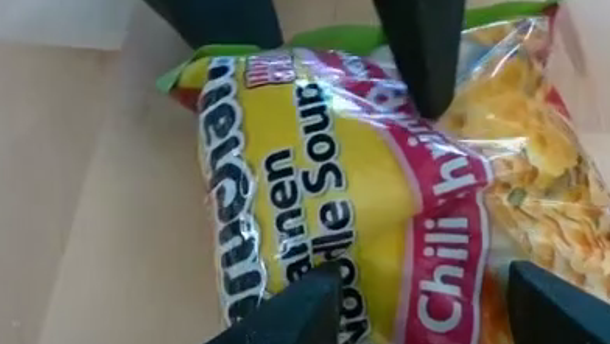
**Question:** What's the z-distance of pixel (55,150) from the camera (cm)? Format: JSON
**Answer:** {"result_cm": 16.2}

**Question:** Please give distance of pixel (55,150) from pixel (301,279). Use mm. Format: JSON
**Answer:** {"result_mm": 103}

